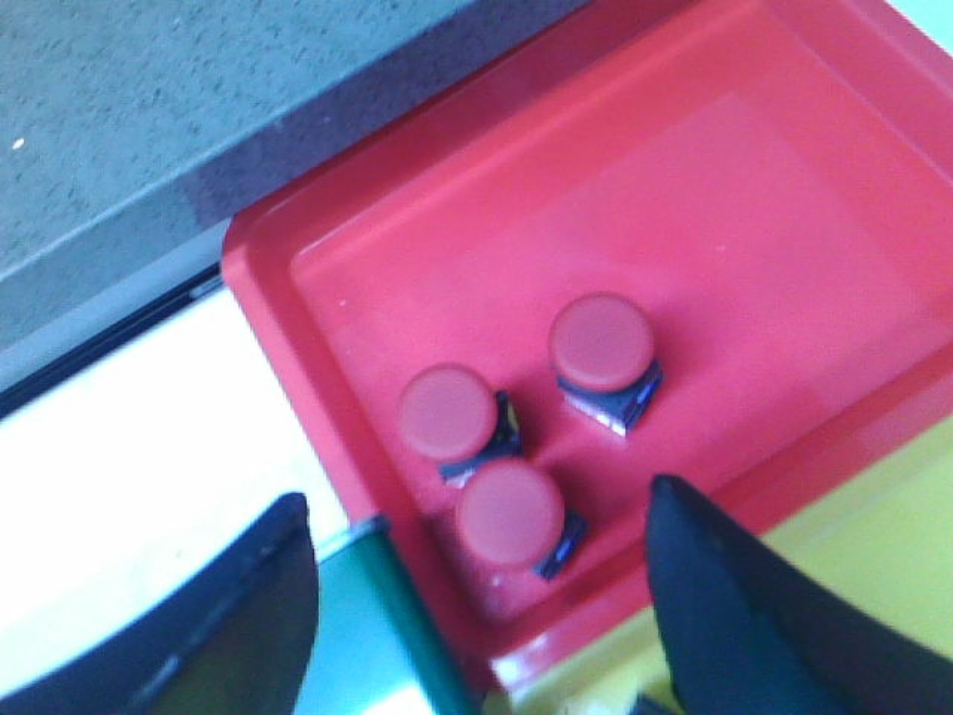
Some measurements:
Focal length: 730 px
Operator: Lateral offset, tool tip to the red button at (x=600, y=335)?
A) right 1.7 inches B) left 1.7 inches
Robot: A
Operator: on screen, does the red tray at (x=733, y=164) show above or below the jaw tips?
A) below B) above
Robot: B
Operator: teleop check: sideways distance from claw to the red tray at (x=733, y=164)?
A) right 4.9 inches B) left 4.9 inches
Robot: A
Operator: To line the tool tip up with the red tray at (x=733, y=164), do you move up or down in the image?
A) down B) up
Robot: B
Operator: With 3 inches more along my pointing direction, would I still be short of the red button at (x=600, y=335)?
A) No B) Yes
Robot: B
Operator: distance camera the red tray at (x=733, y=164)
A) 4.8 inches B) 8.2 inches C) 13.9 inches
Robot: C
